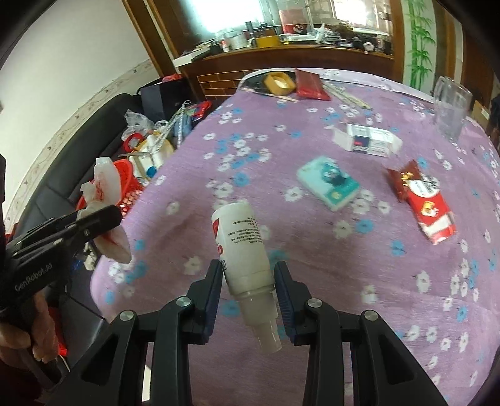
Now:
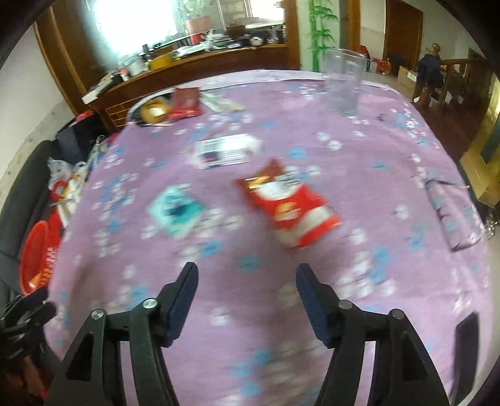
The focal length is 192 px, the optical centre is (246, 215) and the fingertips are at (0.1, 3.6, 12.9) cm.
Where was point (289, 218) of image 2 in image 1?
[430, 215]
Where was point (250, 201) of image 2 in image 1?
[395, 192]
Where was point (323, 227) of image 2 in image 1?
[447, 231]
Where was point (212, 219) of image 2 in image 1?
[366, 199]
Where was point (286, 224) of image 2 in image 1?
[428, 220]
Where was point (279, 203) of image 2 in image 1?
[424, 200]
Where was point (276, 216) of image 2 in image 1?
[422, 211]
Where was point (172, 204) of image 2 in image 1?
[331, 173]
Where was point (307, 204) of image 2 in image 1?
[442, 207]
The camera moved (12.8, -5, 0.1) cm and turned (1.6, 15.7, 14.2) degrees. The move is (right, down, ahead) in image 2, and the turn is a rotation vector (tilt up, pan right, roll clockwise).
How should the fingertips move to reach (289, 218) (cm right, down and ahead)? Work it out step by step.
In image 1: (430, 215)
Lens distortion: too large to triangulate
Estimated depth ≈ 21.5 cm
Right of the camera = (x - centre x) * depth / focal length = (289 - 246) * 21.5 / 192 = 4.8 cm
Down from the camera = (y - centre y) * depth / focal length = (218 - 215) * 21.5 / 192 = 0.3 cm
From the fingertips = (right, down, depth) - fingertips = (4.8, 0.3, 21.5) - (0.1, 3.6, 12.9) = (4.7, -3.3, 8.6) cm
Would closing now pinch that exact spot? no
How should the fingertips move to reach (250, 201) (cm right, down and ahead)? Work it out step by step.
In image 1: (395, 192)
Lens distortion: too large to triangulate
Estimated depth ≈ 25.4 cm
Right of the camera = (x - centre x) * depth / focal length = (250 - 246) * 25.4 / 192 = 0.5 cm
Down from the camera = (y - centre y) * depth / focal length = (201 - 215) * 25.4 / 192 = -1.9 cm
From the fingertips = (right, down, depth) - fingertips = (0.5, -1.9, 25.4) - (0.1, 3.6, 12.9) = (0.4, -5.5, 12.5) cm
Would closing now pinch that exact spot? no
